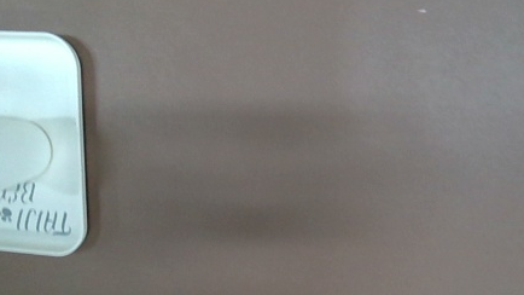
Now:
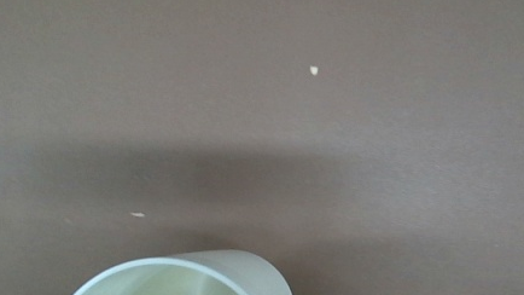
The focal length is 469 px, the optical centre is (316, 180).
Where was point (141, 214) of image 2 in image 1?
[427, 8]
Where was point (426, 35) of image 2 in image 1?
out of view
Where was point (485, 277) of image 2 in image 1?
out of view
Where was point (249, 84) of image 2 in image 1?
out of view
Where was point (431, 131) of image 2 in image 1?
out of view
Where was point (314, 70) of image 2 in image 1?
out of view
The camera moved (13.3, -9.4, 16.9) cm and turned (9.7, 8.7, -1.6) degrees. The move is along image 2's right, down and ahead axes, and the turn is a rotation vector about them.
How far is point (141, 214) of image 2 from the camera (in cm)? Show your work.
Match in image 1: (427, 8)
Lens distortion: small
With the camera's turn undone = (427, 8) rotated by (-9.7, -8.7, 1.6) degrees = (354, 99)
Disparity in x = 354 - 141 = 213 px
Pixels from centre = 354 - 316 = 38 px
Depth = (focal length * move right - pixels from centre * move ahead) / disparity = (469 * 13.3 - 38 * 16.9) / 213 = (6237.7 - 642.2) / 213 = 5595.5 / 213 = 26.3 cm
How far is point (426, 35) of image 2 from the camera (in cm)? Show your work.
Match in image 1: out of view, so can't triangulate
Estimated depth ~ 26.1 cm
